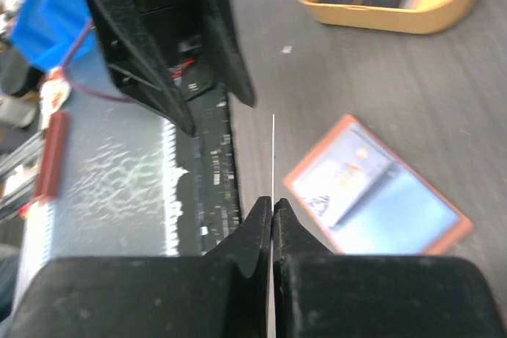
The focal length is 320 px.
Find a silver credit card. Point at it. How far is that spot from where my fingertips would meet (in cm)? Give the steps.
Where the fingertips would meet: at (271, 204), depth ~ 14.9 cm
Silver credit card: at (339, 177), depth ~ 31.6 cm
Ahead = object depth - fingertip depth = 31.6 - 14.9 = 16.7 cm
Right of the fingertips ~ 6.4 cm
Down from the fingertips ~ -0.7 cm
Straight-line distance = sqrt(ahead**2 + right**2 + down**2) = sqrt(16.7**2 + 6.4**2 + (-0.7)**2) = 17.9 cm
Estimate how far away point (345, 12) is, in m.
0.336
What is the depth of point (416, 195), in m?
0.279
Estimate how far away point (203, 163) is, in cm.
44.5
